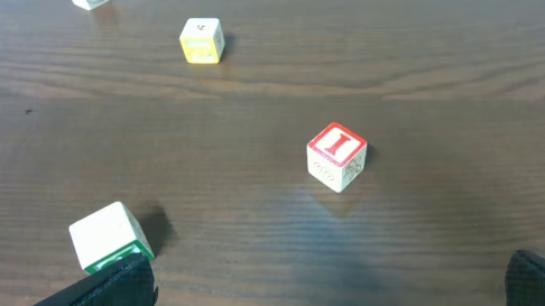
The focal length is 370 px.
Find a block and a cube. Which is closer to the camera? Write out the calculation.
Block: at (201, 36), depth ~ 32.4 cm
Cube: at (335, 148), depth ~ 24.0 cm
Depths: 24.0 < 32.4
Closer to the camera: cube
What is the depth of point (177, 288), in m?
0.213
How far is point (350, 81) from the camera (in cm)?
33.0
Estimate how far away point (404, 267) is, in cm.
22.1
